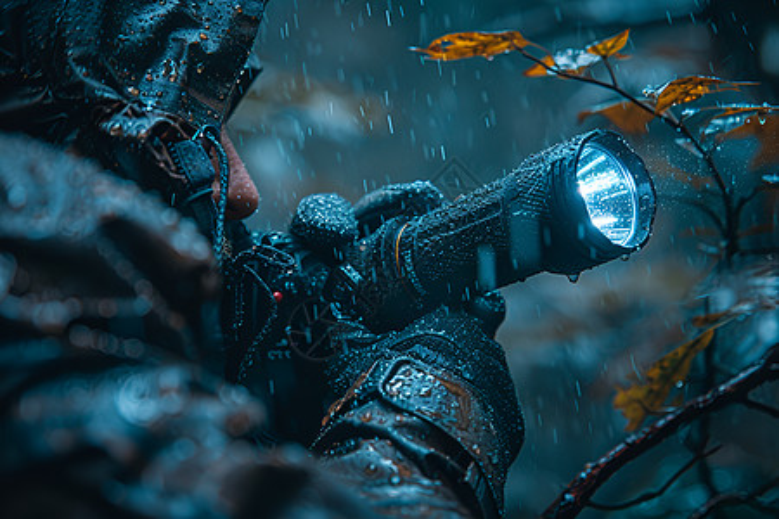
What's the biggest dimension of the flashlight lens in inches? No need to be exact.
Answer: Roughly 2 inches.
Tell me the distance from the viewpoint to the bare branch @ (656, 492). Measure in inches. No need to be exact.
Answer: Roughly 11 inches.
